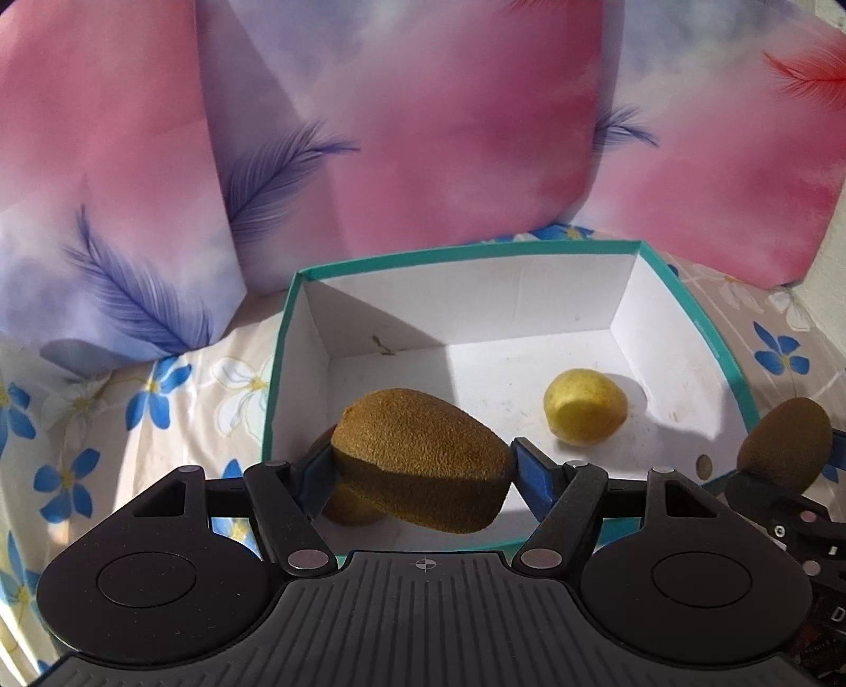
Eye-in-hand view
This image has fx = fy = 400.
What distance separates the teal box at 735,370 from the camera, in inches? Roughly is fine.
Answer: I'd estimate 8 inches.
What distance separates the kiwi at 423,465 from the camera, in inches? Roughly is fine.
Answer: I'd estimate 5 inches.
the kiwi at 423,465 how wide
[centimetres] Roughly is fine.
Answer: Roughly 4 centimetres.
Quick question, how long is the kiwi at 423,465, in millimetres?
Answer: 60 millimetres.
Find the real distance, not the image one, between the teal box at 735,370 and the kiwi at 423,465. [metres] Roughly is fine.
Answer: ~0.22 metres
